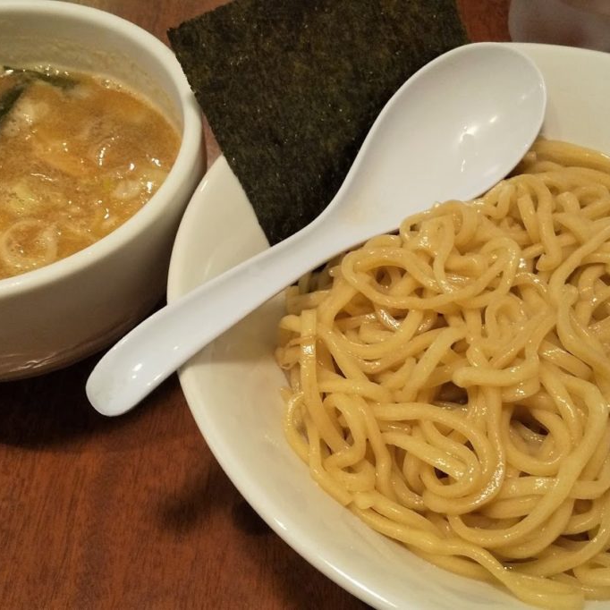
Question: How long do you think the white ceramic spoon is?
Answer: 188 millimetres

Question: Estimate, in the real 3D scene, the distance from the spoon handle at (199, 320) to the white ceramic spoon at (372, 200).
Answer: 86 millimetres

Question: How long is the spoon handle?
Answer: 83 millimetres

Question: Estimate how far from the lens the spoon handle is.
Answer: 282 millimetres

